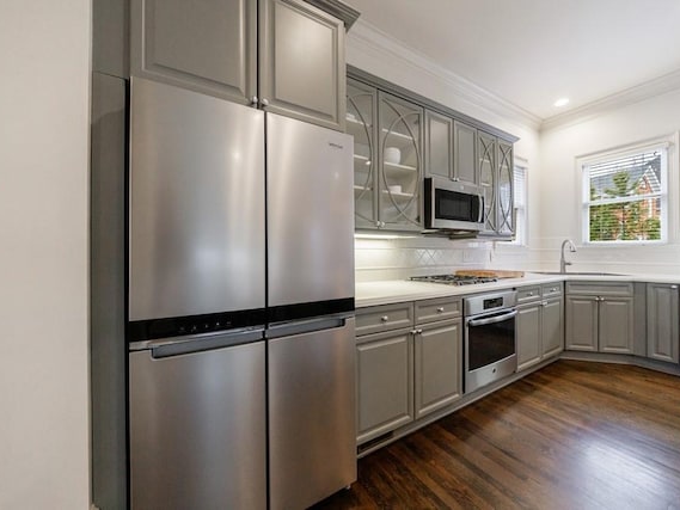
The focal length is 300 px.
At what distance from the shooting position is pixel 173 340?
98 centimetres

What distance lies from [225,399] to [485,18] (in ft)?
10.00

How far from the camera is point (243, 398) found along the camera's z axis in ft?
3.59

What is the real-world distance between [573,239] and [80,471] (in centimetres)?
492

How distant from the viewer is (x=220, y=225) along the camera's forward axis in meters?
1.05

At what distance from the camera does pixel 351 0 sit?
2116 mm

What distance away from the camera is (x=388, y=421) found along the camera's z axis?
67.8 inches

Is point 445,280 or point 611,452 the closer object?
point 611,452

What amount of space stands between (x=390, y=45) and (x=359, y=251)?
180cm

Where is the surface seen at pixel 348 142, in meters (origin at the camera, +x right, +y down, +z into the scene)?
(0.04, -0.54, 1.42)

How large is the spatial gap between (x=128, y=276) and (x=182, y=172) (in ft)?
1.26

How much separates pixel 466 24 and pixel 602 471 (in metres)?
3.06

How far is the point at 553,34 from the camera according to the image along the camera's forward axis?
2499 mm

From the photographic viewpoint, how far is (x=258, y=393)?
1.13 metres

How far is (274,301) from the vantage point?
1181 mm

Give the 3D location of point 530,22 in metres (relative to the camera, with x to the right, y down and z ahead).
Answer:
(1.47, -1.81, 2.35)

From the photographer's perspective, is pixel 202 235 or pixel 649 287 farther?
pixel 649 287

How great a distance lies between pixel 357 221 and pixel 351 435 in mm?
1243

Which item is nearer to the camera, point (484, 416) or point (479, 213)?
point (484, 416)

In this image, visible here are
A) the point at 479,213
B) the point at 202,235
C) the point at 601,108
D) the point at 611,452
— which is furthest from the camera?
the point at 601,108

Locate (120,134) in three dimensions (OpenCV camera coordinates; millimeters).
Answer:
(-746, -408, 975)

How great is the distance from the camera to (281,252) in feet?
3.93

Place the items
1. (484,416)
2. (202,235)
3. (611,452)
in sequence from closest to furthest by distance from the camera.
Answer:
(202,235), (611,452), (484,416)
